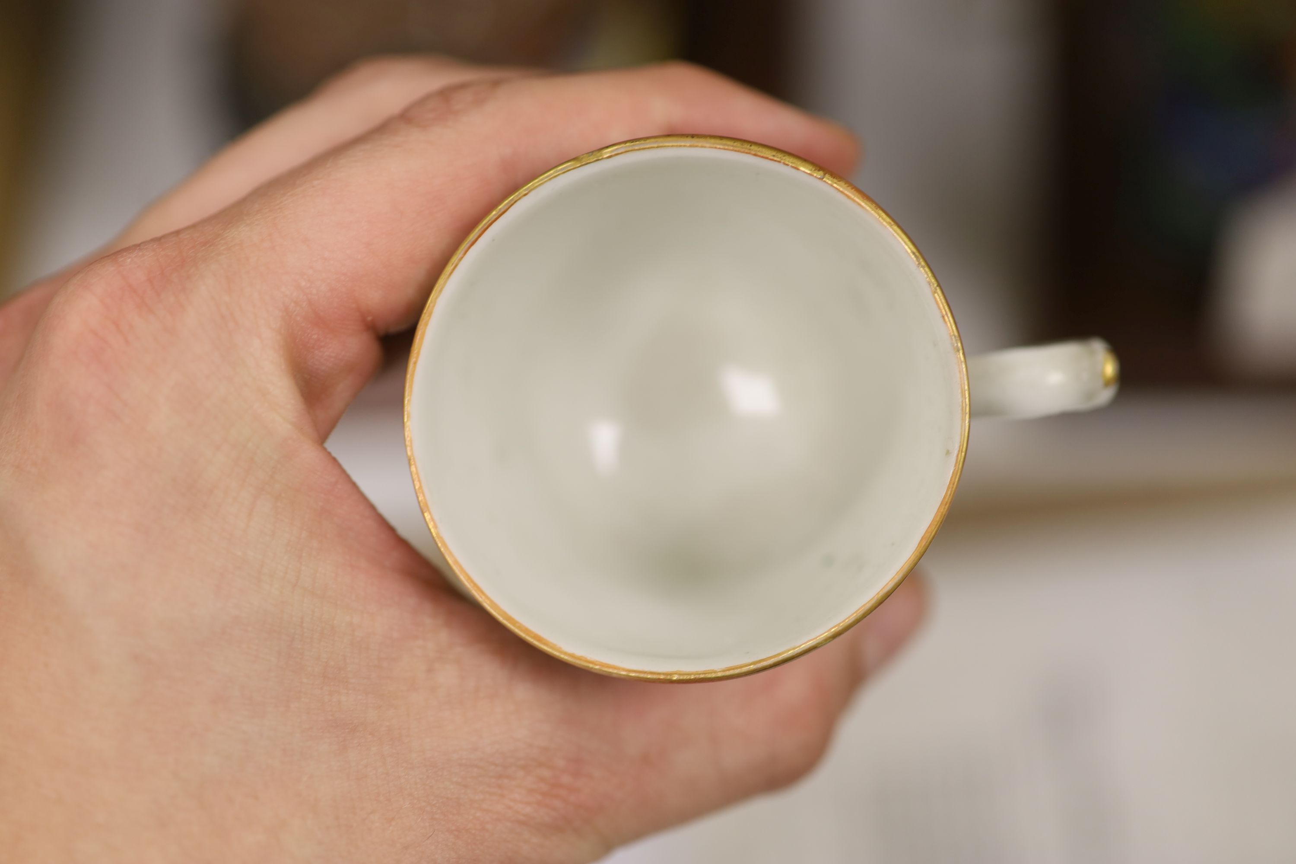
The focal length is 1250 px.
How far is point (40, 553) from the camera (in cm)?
12.4
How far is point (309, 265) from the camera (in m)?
0.130
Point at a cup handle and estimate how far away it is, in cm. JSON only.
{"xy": [1043, 380], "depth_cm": 13.0}
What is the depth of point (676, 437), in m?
0.180
